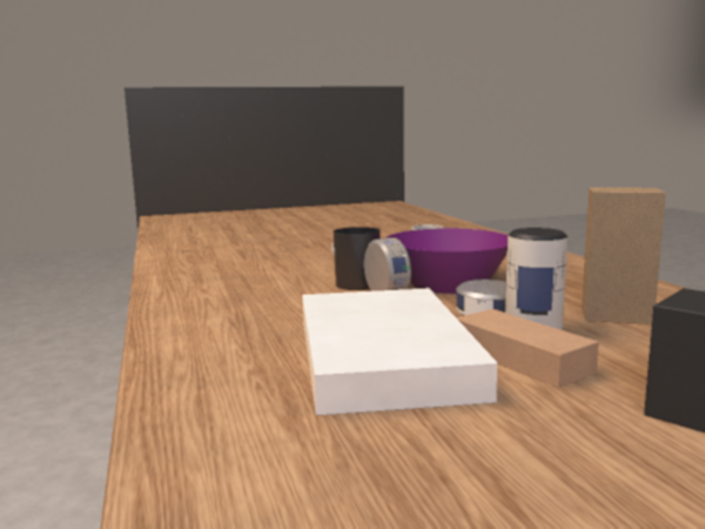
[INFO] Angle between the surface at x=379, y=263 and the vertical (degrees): 0
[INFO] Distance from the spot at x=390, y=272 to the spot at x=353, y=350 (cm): 28.8
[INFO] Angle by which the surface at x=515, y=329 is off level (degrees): 0
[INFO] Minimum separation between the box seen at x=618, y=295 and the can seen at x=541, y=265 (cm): 5.1
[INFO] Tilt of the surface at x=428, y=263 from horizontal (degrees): 60
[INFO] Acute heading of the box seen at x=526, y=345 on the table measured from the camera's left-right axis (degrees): 56
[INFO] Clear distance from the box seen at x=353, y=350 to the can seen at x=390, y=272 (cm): 6.6
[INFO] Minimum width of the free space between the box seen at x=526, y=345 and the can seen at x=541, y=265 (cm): 1.9
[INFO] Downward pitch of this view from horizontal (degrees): 13
